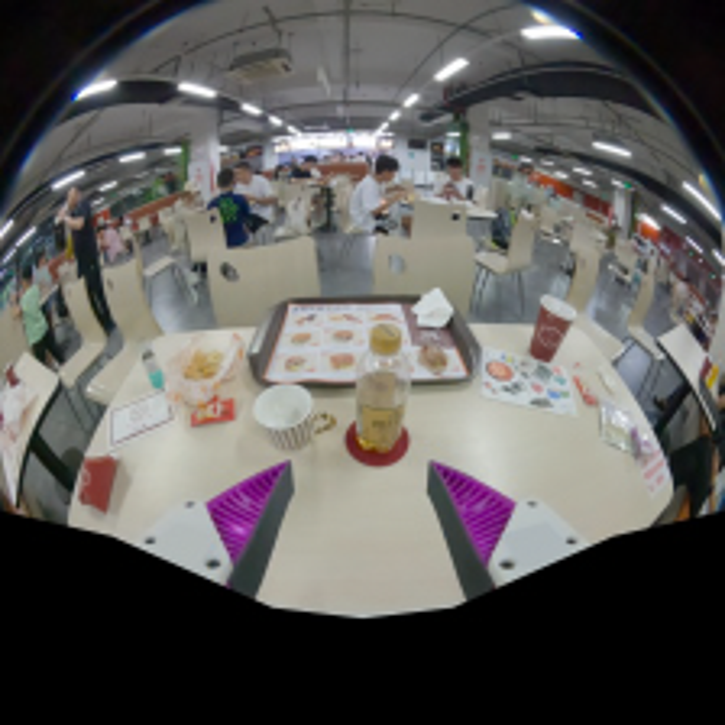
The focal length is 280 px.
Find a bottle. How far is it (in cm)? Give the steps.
Pixel: (383, 373)
Edge pixels: (357, 388), (409, 388)
Apparent size = 409 - 357 = 52 px
Physical size: about 5.4 cm
Depth = focal length * physical size / apparent size = 280 * 5.4 / 52 = 29.1 cm
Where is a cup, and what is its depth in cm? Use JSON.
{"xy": [286, 412], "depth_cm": 39.8}
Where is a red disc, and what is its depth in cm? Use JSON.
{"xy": [367, 457], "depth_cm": 36.5}
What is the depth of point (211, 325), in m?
2.111
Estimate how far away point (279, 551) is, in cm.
25.9
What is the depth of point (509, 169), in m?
5.123
